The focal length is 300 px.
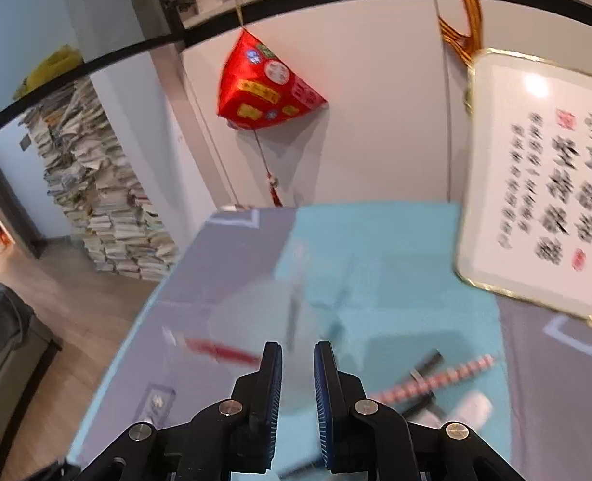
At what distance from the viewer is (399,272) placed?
31.2 cm

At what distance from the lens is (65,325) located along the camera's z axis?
1.241 m

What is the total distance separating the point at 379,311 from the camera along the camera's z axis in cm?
27.9

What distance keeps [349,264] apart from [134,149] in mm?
643

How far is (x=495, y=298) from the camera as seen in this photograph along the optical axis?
0.819ft

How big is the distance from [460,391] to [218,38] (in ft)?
2.234

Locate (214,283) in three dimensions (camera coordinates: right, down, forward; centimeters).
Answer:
(-10.6, 5.5, 37.2)

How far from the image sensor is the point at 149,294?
1.227 metres

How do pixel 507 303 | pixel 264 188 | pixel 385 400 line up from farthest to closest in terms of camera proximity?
pixel 264 188, pixel 507 303, pixel 385 400

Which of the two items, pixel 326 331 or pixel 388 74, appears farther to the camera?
pixel 388 74

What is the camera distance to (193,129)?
631mm

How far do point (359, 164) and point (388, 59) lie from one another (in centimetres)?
23.5

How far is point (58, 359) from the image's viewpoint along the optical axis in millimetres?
1052

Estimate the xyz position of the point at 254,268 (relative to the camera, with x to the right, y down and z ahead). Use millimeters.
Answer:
(-53, 35, 377)

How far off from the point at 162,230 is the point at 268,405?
41.52 inches

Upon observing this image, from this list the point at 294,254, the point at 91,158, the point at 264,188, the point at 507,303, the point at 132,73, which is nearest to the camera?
the point at 507,303

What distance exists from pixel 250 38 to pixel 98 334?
133.1cm

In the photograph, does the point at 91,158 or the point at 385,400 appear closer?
the point at 385,400

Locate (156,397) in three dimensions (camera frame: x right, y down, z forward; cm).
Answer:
(-14.9, 16.2, 25.7)

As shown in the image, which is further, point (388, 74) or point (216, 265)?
point (388, 74)

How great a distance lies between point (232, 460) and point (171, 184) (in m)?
0.753

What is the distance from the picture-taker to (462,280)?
0.916 ft

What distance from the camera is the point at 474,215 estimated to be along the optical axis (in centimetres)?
25.4
